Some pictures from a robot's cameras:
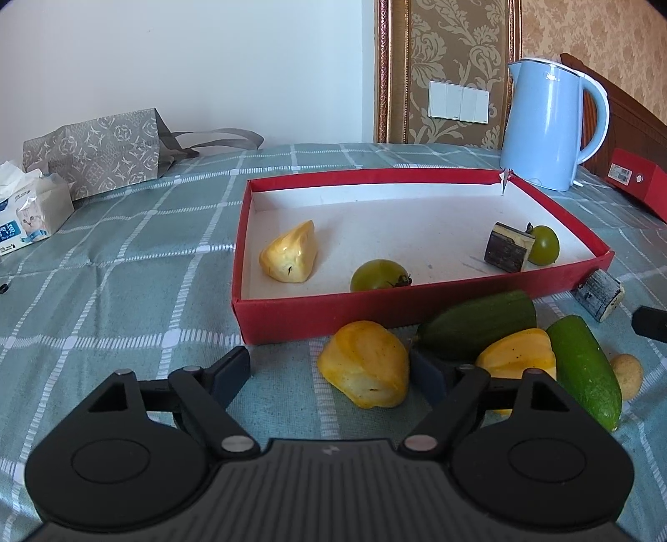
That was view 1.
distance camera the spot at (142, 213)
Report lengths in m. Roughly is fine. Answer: 0.33 meters
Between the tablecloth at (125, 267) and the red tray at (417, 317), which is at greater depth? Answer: the tablecloth
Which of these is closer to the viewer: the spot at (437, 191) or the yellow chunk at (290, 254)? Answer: the yellow chunk at (290, 254)
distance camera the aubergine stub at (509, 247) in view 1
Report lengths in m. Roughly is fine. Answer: 0.21 meters
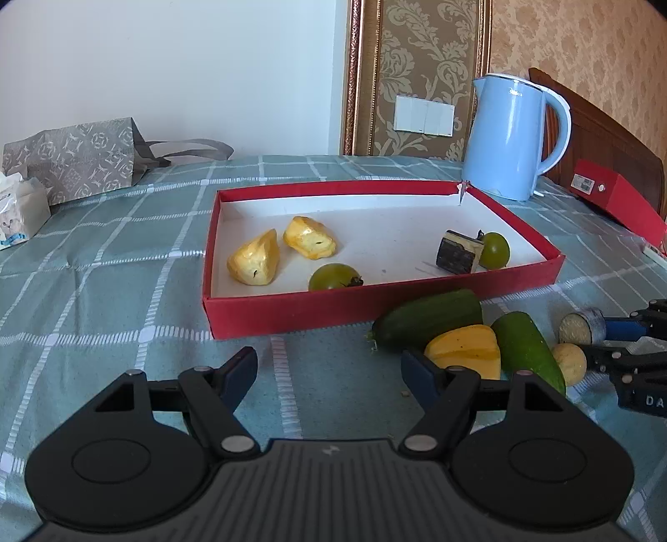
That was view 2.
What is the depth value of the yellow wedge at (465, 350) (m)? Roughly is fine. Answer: 0.16 meters
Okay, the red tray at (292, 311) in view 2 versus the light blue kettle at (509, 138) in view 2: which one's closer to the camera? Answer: the red tray
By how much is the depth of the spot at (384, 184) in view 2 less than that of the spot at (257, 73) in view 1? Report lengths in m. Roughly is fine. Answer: 0.25 meters
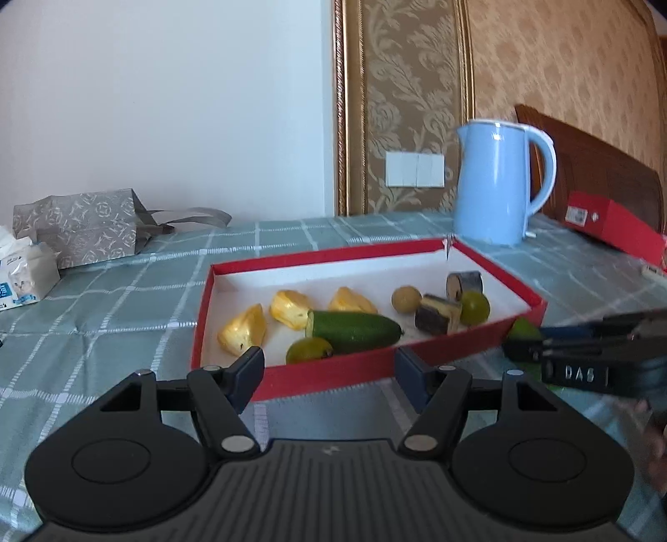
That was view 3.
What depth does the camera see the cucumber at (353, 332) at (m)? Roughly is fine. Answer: 0.23 meters
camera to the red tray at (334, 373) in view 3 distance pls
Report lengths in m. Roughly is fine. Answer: 0.21 meters
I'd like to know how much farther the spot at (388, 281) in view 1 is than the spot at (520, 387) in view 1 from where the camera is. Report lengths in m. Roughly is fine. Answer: 0.09 meters
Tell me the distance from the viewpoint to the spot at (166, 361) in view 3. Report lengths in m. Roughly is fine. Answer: 0.24 meters
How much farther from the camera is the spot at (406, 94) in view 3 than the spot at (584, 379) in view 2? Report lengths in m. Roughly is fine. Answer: 0.52 meters
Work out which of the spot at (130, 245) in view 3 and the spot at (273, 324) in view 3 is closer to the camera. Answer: the spot at (273, 324) in view 3
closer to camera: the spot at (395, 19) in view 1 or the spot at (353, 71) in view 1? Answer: the spot at (395, 19) in view 1
